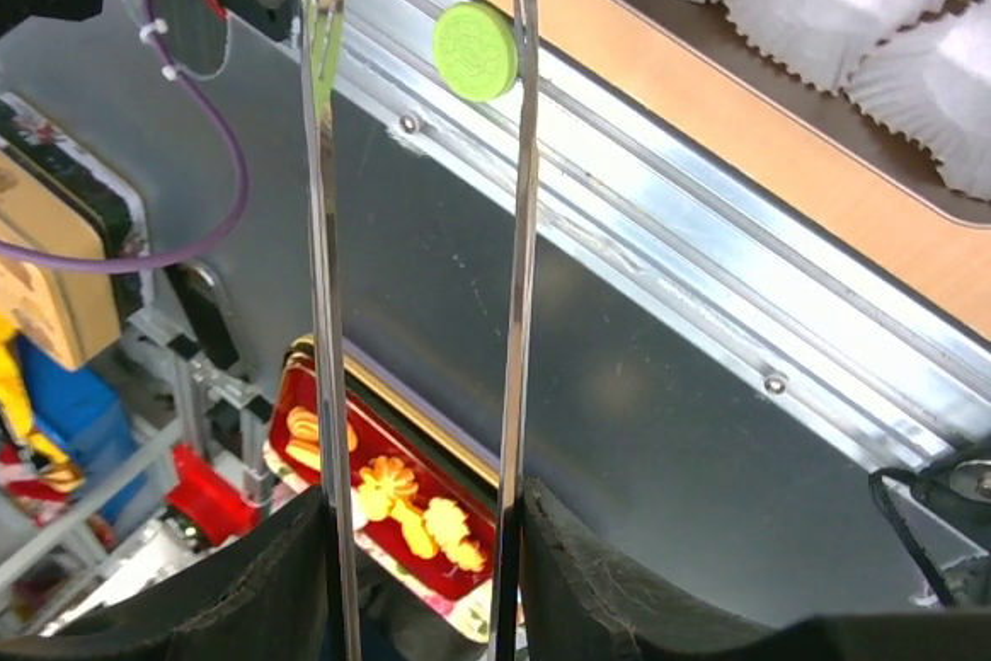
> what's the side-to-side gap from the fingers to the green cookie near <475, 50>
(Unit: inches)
Right: 0.7 in
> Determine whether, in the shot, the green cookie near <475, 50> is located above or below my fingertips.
Above
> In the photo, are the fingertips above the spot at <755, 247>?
No
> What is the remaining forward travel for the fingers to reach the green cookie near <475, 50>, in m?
0.248 m
